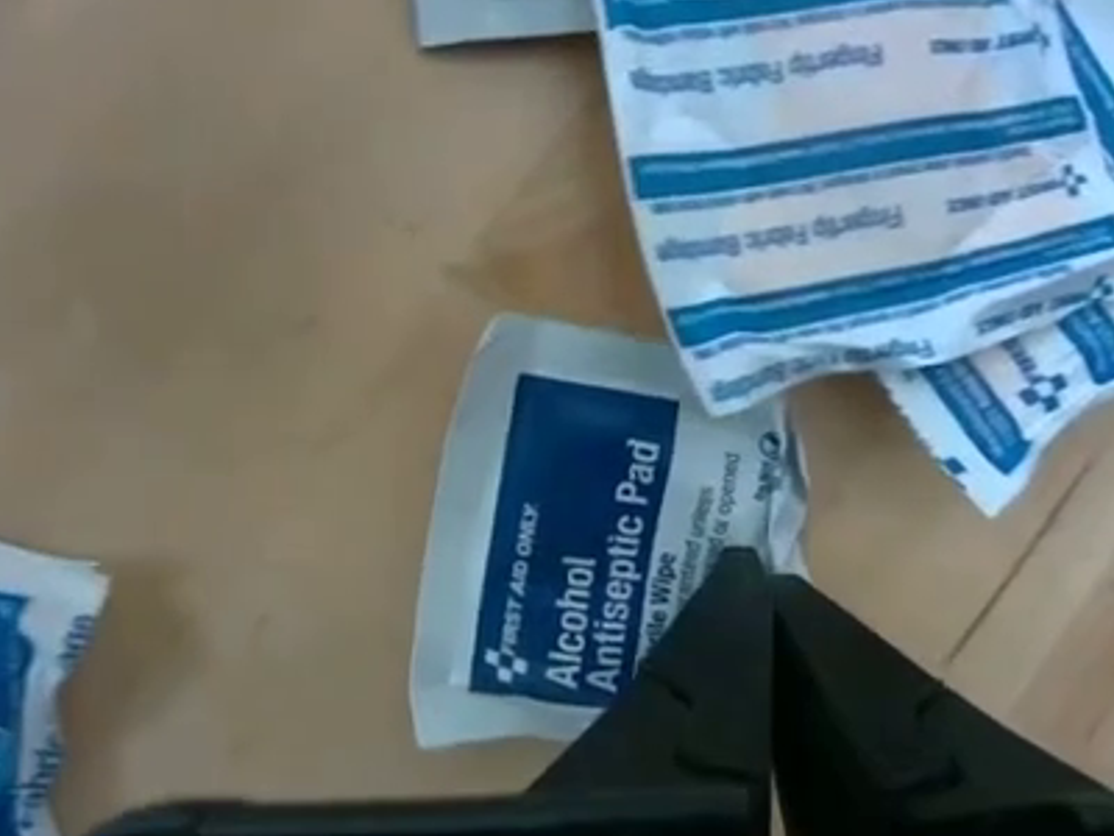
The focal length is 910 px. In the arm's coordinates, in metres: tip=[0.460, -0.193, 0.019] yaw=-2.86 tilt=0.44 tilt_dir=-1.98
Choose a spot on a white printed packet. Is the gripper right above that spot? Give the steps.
White printed packet: at (602, 486)
Going straight down, the gripper lands at: (770, 608)
Gap right in the image ≈ -0.020 m
Gap up in the image ≈ 0.015 m
Image right, in the arm's axes = (cos(yaw), sin(yaw)) = (cos(-2.86), sin(-2.86)) = (-0.961, -0.278)
Image up, in the arm's axes = (-sin(yaw), cos(yaw)) = (0.278, -0.961)
Move = gap right × image right + gap up × image up = -0.020 × (-0.961, -0.278) + 0.015 × (0.278, -0.961) = (0.023, -0.009) m
Target = tip + move = (0.460, -0.193) + (0.023, -0.009) = (0.483, -0.202) m
Distance to move = √(0.023² + (-0.009)²) = 0.025 m
Lined up (within 0.02 m)? 0.025 ≥ 0.02, so no
